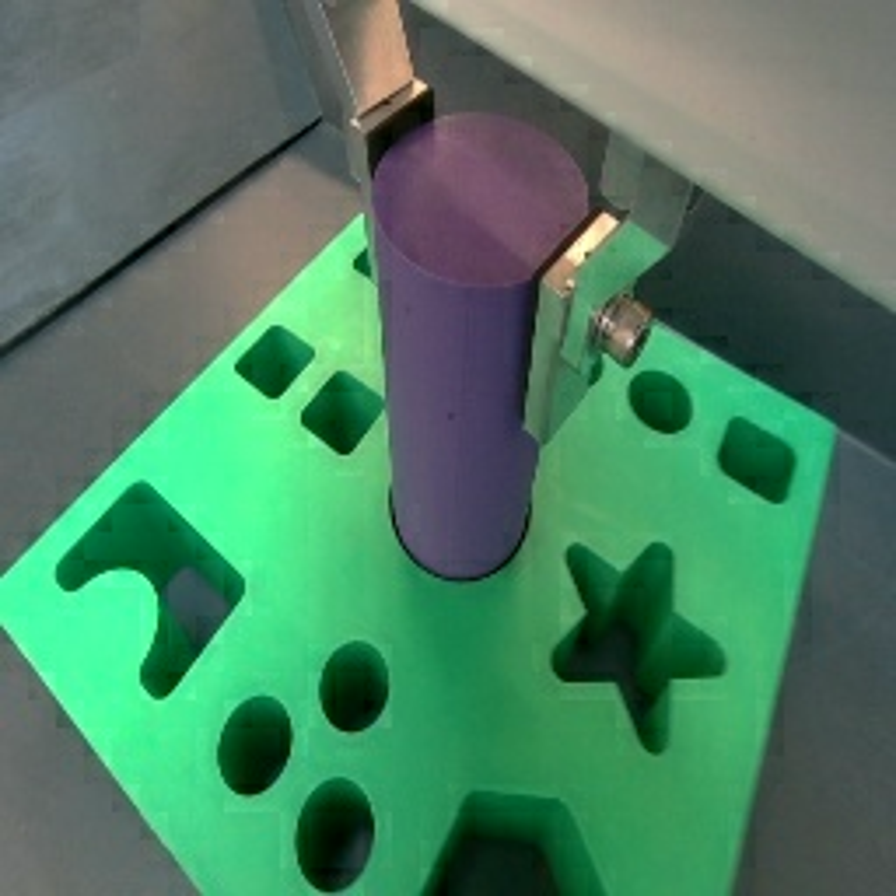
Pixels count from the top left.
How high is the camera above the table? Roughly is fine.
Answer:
It's 8 inches up.
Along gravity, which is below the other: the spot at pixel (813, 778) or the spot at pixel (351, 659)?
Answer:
The spot at pixel (813, 778) is lower.
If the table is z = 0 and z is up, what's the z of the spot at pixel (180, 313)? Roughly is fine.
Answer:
Its height is 0 inches.
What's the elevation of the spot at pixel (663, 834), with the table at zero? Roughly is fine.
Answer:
Its height is 2 inches.
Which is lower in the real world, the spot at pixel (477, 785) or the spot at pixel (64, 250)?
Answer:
It's the spot at pixel (64, 250).
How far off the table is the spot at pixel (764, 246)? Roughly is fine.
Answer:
It's 2 inches up.
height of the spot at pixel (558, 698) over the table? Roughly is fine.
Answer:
It's 2 inches up.
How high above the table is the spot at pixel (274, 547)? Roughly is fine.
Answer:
Its height is 2 inches.
